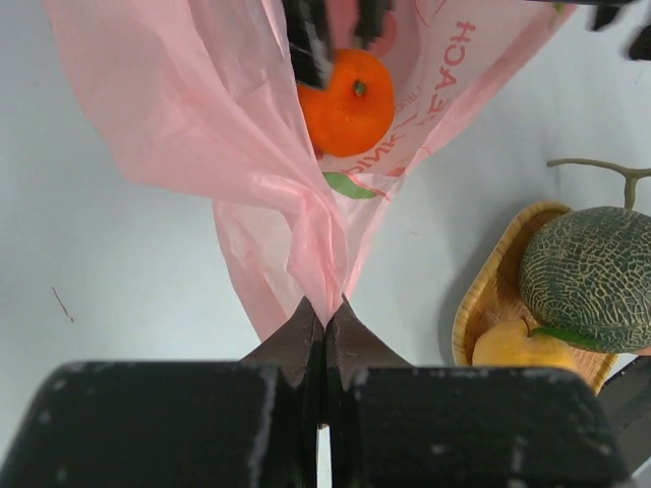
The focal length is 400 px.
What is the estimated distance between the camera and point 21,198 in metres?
0.246

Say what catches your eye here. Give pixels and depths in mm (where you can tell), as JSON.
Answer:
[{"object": "melon", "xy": [595, 276], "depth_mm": 279}, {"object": "mat", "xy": [485, 299], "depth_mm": 353}, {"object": "orange fruit", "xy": [349, 104]}, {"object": "yellow-orange fruit", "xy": [519, 348], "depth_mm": 293}]

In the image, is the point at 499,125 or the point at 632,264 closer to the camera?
the point at 632,264

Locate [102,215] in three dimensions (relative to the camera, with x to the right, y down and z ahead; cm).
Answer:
(-15.0, -2.1, 26.2)

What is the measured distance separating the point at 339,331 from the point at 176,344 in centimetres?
21.8

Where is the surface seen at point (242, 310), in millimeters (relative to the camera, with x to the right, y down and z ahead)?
(-64, 47, 297)

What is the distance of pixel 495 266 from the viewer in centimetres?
34.8

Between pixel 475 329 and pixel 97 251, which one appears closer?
pixel 97 251

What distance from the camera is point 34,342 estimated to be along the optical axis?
0.251 metres

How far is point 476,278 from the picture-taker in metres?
0.351

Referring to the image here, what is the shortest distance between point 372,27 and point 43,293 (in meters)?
0.255

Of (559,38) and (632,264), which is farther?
(559,38)

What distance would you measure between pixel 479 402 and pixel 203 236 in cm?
27.3

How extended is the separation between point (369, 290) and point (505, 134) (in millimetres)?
200

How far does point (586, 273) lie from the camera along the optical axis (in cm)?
28.2

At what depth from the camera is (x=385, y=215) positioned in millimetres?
333

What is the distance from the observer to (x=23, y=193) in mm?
246

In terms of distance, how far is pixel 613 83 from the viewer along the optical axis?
1.391 feet
